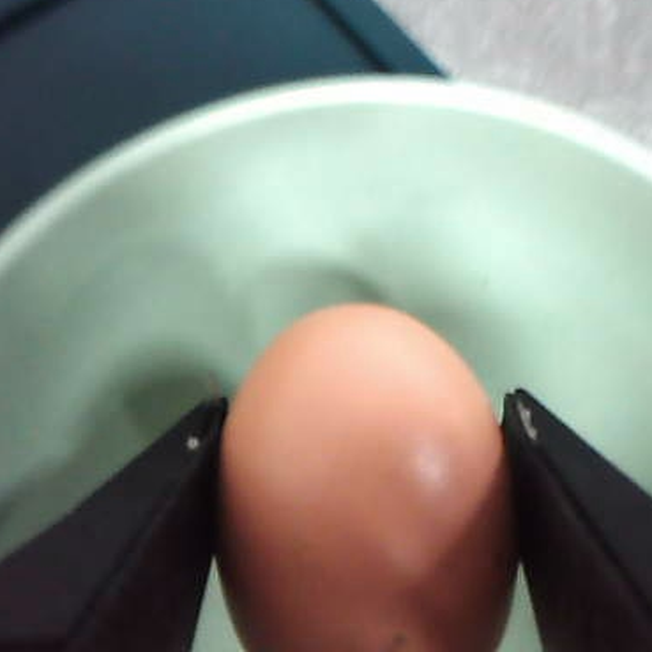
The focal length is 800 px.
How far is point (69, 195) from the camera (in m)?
0.110
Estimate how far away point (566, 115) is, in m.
0.197
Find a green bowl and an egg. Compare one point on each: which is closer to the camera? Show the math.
Green bowl: at (587, 276), depth ≈ 13.9 cm
Egg: at (368, 532), depth ≈ 9.9 cm
Compare the depths: 9.9 < 13.9
Answer: egg
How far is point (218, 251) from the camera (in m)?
0.138
